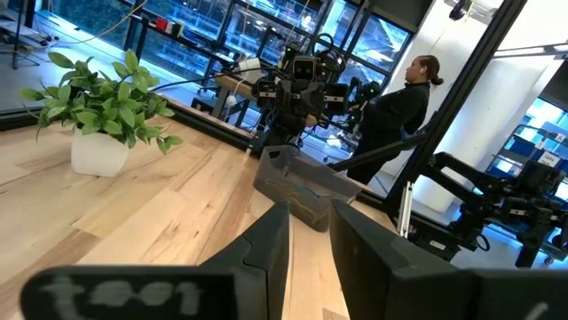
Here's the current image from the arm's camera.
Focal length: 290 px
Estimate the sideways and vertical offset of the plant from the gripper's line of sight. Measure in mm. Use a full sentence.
In the plane normal to the approach direction, the tool must move to align with the plant by 220 millimeters left and 6 millimeters up.
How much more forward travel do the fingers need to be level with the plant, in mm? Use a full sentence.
The along-axis distance from the fingertips to the plant works out to 232 millimeters.
